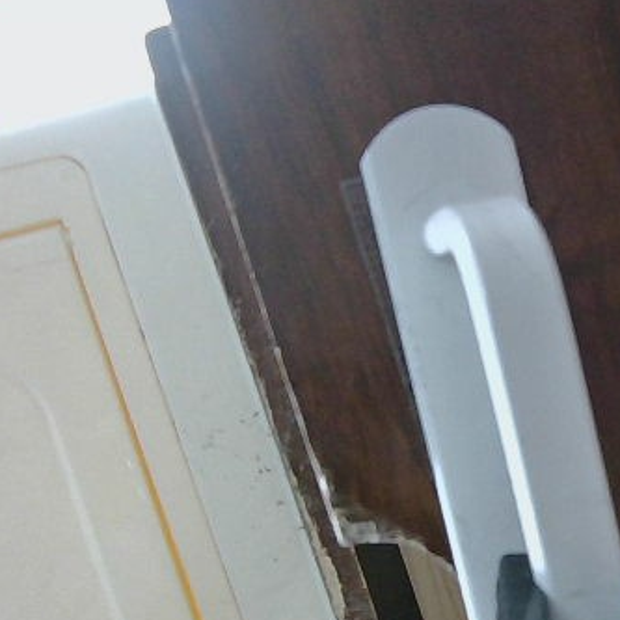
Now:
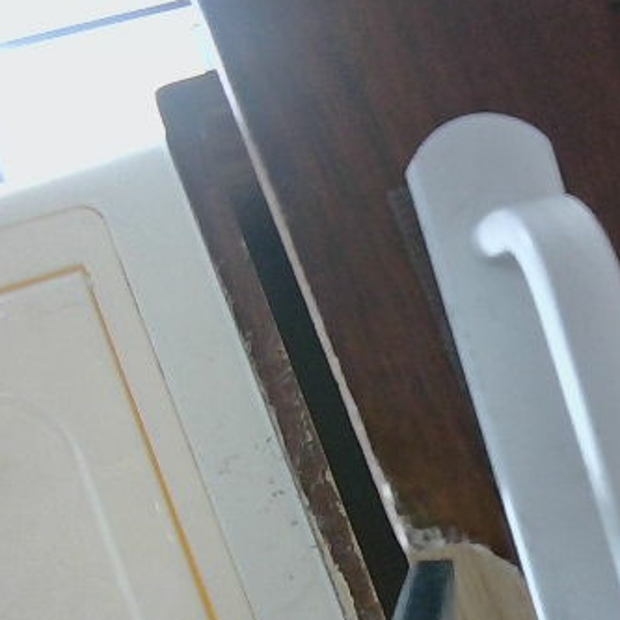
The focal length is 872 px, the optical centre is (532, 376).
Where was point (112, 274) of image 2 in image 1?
[93, 231]
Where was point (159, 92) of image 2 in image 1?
[149, 36]
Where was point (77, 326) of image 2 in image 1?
[54, 285]
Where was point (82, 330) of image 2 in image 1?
[60, 290]
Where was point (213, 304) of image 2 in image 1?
[200, 267]
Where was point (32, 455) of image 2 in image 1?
[2, 421]
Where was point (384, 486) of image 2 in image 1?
moved
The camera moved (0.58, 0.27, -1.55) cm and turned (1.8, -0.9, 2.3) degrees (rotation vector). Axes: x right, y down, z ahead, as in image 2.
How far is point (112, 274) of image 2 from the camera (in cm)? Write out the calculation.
Match in image 1: (93, 231)
Lens distortion: small
Corrected for the turn = (93, 231) rotated by (-1.8, 0.9, -2.3) degrees = (107, 277)
Shift in x = 107 - 112 = -5 px, too small to triangulate
Depth by eye ≈ 28.9 cm
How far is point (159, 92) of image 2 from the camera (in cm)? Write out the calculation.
Match in image 1: (149, 36)
Lens distortion: small
Corrected for the turn = (149, 36) rotated by (-1.8, 0.9, -2.3) degrees = (157, 84)
Shift in y = 84 - 92 = -8 px, too small to triangulate
Depth by eye ≈ 29.1 cm
